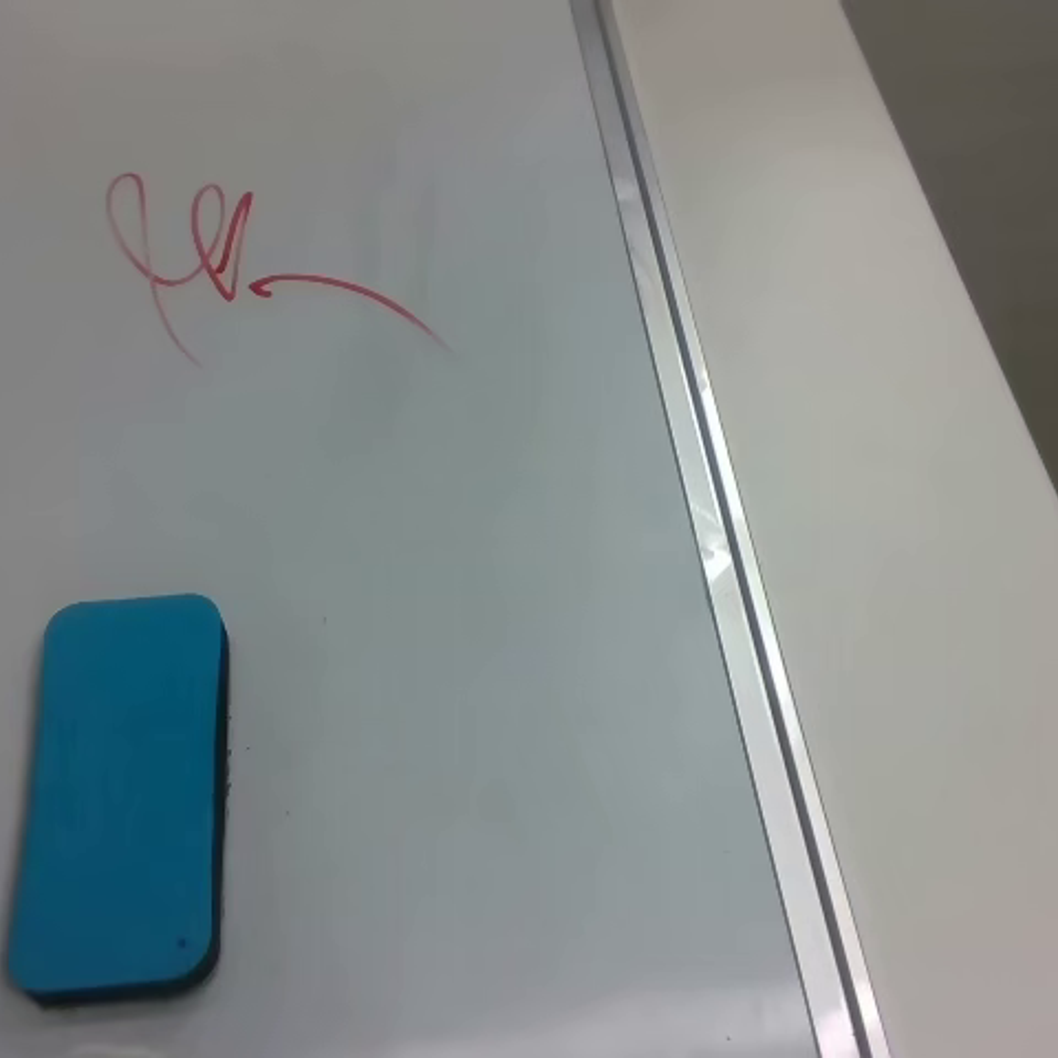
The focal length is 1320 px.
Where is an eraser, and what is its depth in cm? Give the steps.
Pixel: (120, 796)
Edges: (111, 1002), (129, 601)
Apparent size = sqrt((129 - 111)^2 + (1002 - 601)^2) = 401 px
Actual size ≈ 12.5 cm
Distance = focal length * actual size / apparent size = 1320 * 12.5 / 401 = 41.1 cm
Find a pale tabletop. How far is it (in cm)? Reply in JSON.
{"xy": [900, 441], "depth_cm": 48.4}
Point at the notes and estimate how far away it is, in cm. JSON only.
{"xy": [228, 265], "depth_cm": 53.0}
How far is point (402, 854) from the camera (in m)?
0.388
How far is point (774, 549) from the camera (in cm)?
45.5
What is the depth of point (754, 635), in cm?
43.4
